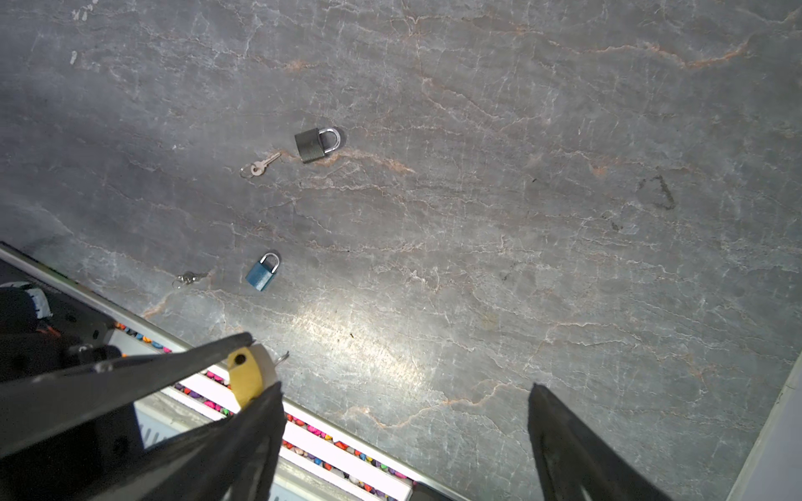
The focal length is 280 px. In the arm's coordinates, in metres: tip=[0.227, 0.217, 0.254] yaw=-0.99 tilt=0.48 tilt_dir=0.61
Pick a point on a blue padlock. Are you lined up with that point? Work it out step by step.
Blue padlock: pixel (261, 274)
Going straight down, the gripper lands at: (405, 289)
Gap right in the picture ≈ -0.169 m
Gap up in the picture ≈ 0.019 m
Picture right, in the arm's axes = (cos(yaw), sin(yaw)) = (cos(-0.99), sin(-0.99)) = (0.549, -0.836)
Picture up, in the arm's axes = (-sin(yaw), cos(yaw)) = (0.836, 0.549)
Move = gap right × picture right + gap up × picture up = -0.169 × (0.549, -0.836) + 0.019 × (0.836, 0.549) = (-0.077, 0.152) m
Target = tip + move = (0.227, 0.217) + (-0.077, 0.152) = (0.150, 0.369) m
Distance to move = √((-0.077)² + 0.152²) = 0.170 m
Lined up (within 0.02 m)? 0.170 ≥ 0.02, so no
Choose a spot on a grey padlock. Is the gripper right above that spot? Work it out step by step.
Grey padlock: pixel (309, 146)
Going straight down, the gripper lands at: (405, 289)
Gap right in the picture ≈ -0.110 m
Gap up in the picture ≈ 0.157 m
Picture right, in the arm's axes = (cos(yaw), sin(yaw)) = (cos(-0.99), sin(-0.99)) = (0.549, -0.836)
Picture up, in the arm's axes = (-sin(yaw), cos(yaw)) = (0.836, 0.549)
Move = gap right × picture right + gap up × picture up = -0.110 × (0.549, -0.836) + 0.157 × (0.836, 0.549) = (0.071, 0.178) m
Target = tip + move = (0.227, 0.217) + (0.071, 0.178) = (0.298, 0.395) m
Distance to move = √(0.071² + 0.178²) = 0.192 m
Lined up (within 0.02 m)? 0.192 ≥ 0.02, so no
